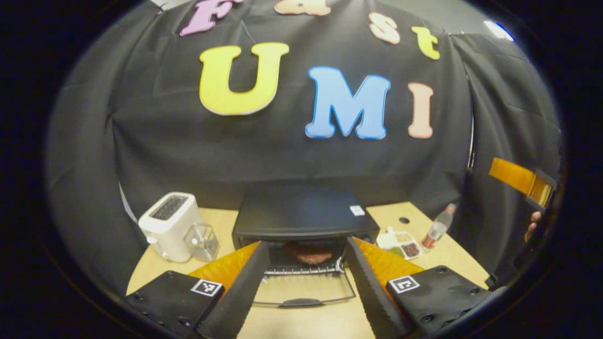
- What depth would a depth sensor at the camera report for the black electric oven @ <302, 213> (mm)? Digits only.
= 425
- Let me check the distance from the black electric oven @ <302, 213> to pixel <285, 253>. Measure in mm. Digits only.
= 170
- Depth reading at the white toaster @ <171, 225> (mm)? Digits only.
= 349
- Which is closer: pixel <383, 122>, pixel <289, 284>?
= pixel <289, 284>
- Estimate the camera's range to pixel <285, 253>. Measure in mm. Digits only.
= 463
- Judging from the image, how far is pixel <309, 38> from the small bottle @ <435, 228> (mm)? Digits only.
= 887
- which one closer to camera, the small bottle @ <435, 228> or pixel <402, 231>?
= small bottle @ <435, 228>
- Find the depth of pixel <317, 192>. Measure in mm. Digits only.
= 538
